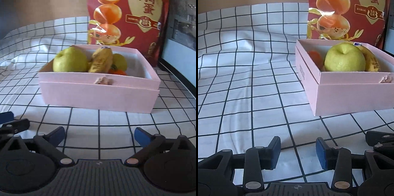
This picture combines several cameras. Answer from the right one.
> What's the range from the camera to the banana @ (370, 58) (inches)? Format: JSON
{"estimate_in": 8.1}
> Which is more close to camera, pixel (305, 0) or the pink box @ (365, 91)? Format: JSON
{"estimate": "pink box @ (365, 91)"}
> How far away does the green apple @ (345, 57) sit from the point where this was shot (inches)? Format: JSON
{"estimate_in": 7.2}
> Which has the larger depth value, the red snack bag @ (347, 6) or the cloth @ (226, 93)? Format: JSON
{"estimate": "red snack bag"}
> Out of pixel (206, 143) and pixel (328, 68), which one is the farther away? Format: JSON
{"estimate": "pixel (328, 68)"}
